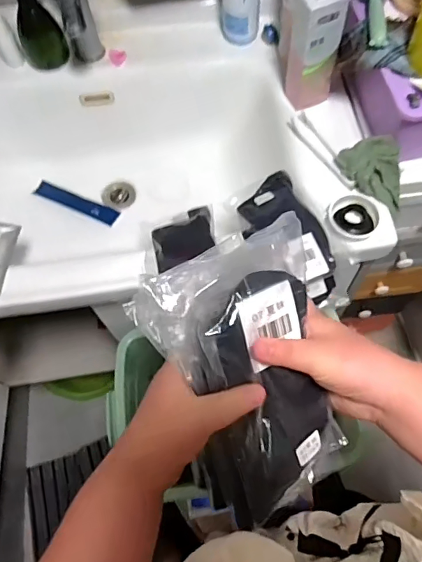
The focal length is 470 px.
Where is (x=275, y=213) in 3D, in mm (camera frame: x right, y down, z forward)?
(90, -93, 644)

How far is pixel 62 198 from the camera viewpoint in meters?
0.855

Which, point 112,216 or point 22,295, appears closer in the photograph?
point 22,295

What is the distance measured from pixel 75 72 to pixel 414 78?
1.751ft

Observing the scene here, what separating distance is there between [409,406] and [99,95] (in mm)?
721

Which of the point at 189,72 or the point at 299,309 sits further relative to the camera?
the point at 189,72

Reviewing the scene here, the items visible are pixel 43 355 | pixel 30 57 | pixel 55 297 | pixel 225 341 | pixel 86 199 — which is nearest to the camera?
pixel 225 341

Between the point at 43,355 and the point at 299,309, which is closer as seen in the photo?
the point at 299,309

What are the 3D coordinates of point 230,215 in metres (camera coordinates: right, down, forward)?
(0.028, -0.092, 0.664)

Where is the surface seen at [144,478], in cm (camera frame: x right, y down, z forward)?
(-4.2, 12.6, 30.3)

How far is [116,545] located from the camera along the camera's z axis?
293 mm

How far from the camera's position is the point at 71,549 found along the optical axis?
11.56 inches

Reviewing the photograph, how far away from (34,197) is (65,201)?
0.057 m

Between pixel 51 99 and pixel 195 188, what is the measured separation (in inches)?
11.13

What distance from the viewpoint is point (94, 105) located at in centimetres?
82.0

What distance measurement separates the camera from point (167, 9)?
2.633 feet

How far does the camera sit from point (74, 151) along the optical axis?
0.849m

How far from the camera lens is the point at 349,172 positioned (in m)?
0.657

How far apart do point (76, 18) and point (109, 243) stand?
336 millimetres

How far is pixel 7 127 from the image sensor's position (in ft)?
2.672

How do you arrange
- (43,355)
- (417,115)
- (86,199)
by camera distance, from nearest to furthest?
(417,115) → (86,199) → (43,355)

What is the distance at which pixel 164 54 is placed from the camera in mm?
802

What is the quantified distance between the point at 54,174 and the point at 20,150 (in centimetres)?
6.5
